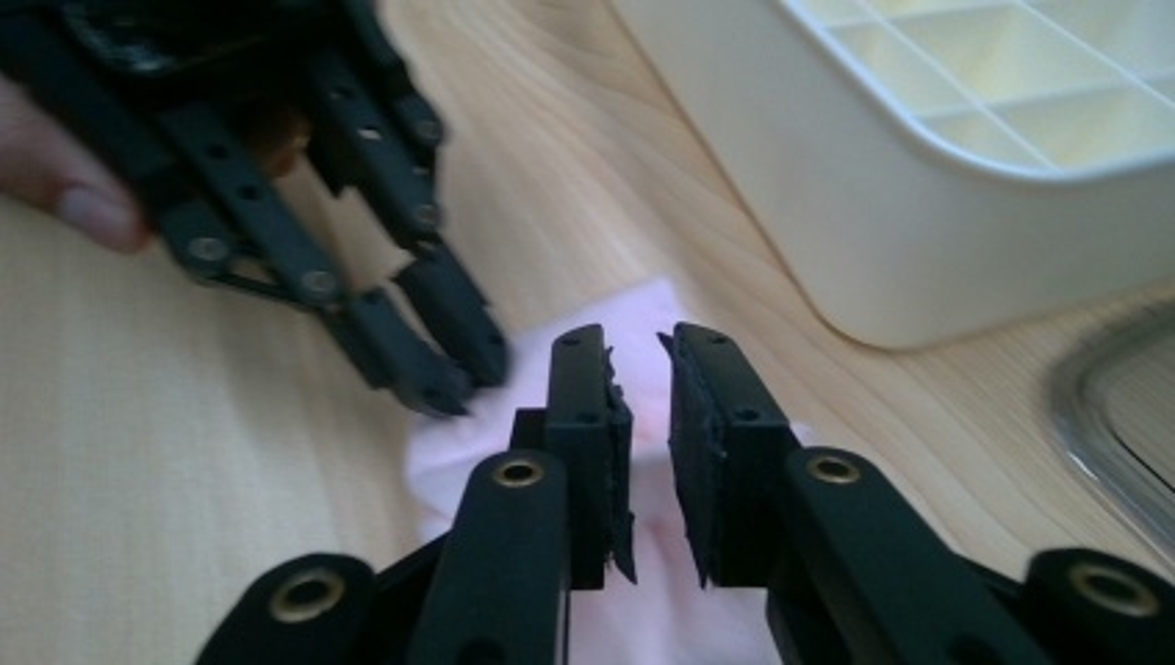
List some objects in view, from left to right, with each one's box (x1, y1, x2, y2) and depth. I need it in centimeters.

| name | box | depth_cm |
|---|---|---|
| pink cloth | [407, 280, 779, 665] | 14.4 |
| white plastic compartment box | [615, 0, 1175, 349] | 14.2 |

